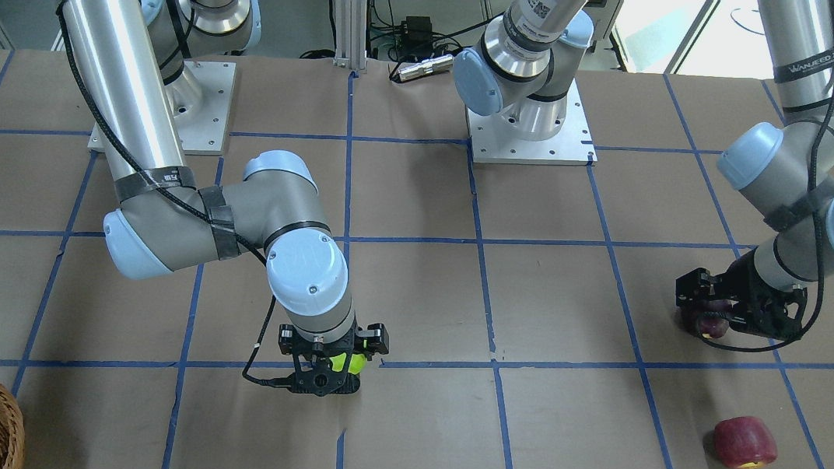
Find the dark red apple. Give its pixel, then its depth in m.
(690, 316), 0.877 m
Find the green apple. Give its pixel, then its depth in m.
(338, 360), 0.649 m
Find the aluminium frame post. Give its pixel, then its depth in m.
(351, 16), 1.086 m
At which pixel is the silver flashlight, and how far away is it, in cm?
(426, 67), 118.6 cm
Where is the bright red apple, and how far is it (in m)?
(744, 443), 0.755 m
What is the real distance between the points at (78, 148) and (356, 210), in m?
0.557
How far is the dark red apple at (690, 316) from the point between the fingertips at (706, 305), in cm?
3.1
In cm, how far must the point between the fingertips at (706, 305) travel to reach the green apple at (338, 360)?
61.9
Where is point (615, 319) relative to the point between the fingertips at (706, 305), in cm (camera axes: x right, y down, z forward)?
-13.0, 2.5, 4.0
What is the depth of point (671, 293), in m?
0.946
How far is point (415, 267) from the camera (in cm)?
94.9
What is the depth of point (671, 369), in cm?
87.4
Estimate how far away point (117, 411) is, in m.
0.802
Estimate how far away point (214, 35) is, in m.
0.916
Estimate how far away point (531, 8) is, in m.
0.766
